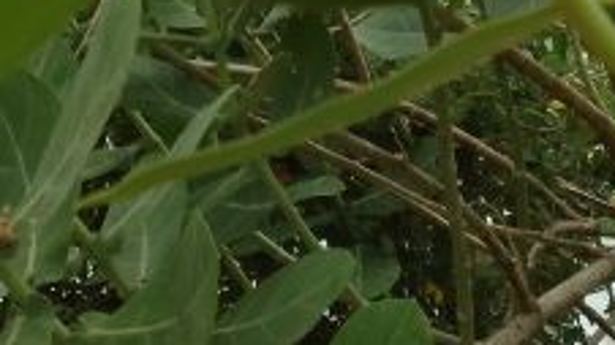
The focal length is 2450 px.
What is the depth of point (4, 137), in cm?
58.4
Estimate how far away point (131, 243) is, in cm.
64.9
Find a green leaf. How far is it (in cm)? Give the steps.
Pixel: (338, 107)
Edges: (82, 205), (551, 20)
Size in pixels = sqrt((551 - 82)**2 + (205 - 20)**2) = 504 px
Actual size ~ 7.1 cm
Depth = focal length * actual size / size in pixels = 2450 * 7.1 / 504 = 34.5 cm
